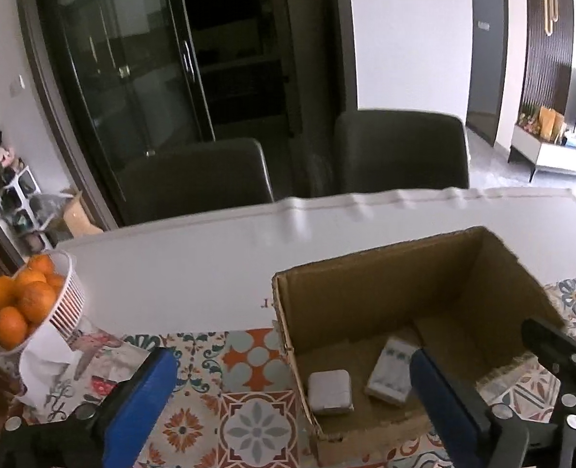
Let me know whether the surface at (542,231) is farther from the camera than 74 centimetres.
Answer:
No
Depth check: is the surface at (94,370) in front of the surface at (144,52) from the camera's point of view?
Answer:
Yes
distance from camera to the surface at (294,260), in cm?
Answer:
48.8 centimetres
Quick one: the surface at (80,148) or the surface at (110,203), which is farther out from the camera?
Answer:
The surface at (110,203)
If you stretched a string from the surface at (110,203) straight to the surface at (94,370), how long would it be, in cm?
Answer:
167.4 centimetres
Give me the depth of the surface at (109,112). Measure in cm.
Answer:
132.2 centimetres
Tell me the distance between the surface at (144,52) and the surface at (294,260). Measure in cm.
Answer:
136.7 centimetres
